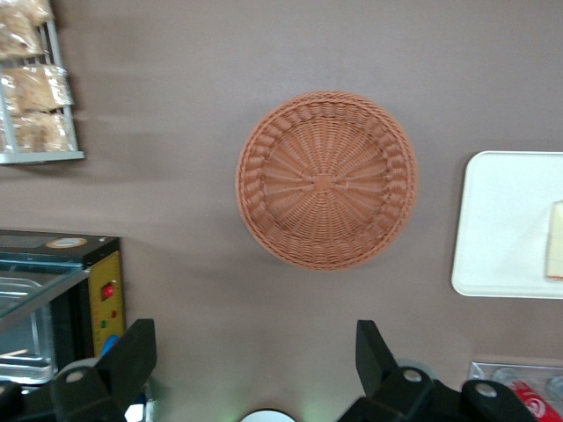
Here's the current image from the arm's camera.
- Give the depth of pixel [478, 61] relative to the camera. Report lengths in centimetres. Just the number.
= 55.3
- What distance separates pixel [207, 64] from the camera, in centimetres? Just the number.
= 57.6
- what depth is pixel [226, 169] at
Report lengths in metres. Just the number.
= 0.612
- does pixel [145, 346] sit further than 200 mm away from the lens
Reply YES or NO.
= NO
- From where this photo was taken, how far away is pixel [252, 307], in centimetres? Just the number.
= 66.7
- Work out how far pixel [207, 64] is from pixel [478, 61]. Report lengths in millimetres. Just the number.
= 448
